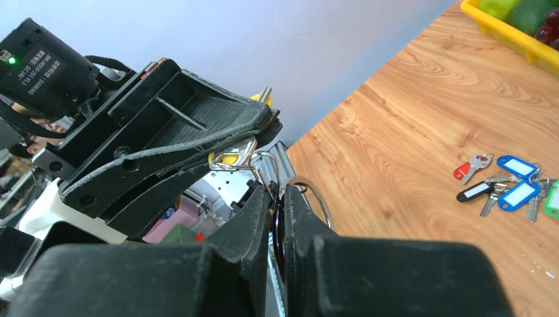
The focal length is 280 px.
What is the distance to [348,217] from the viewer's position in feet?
1.662

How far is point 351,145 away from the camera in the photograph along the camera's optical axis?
0.608 metres

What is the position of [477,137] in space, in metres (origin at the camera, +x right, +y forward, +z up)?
(0.308, 0.430, 0.029)

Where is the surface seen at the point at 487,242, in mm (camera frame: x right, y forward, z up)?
(260, 345, -106)

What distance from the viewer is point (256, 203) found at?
112 millimetres

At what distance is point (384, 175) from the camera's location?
0.505m

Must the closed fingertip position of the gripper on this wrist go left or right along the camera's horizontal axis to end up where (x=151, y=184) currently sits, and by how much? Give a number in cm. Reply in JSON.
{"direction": "left", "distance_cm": 6.7}

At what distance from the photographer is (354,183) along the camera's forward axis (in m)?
0.543

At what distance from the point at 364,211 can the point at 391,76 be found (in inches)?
13.24

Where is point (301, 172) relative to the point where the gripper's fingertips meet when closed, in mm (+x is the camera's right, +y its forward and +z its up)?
(65, 519, -19)

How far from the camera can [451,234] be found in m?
0.377

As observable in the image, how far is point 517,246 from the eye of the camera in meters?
0.324

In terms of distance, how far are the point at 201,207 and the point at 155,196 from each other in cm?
71.1

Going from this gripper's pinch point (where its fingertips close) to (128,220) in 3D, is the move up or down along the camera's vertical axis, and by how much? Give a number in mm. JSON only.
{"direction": "down", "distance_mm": 20}

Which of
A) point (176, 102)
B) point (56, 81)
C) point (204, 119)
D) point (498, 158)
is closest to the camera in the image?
point (204, 119)

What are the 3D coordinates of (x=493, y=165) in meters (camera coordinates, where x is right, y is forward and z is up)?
(0.303, 0.391, -0.012)

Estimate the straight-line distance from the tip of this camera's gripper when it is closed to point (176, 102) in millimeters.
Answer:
80

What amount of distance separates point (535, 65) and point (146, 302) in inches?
23.51

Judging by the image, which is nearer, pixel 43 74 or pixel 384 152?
pixel 43 74

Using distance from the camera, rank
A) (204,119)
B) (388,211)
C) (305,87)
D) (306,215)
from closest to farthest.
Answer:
1. (306,215)
2. (204,119)
3. (388,211)
4. (305,87)

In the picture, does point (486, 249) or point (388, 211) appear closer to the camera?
point (486, 249)

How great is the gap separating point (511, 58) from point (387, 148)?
0.800 ft

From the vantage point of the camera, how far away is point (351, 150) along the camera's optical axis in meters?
0.599

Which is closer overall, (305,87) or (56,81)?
(56,81)

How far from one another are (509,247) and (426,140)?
210 mm

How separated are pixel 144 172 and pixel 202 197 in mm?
717

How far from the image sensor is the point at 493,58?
490mm
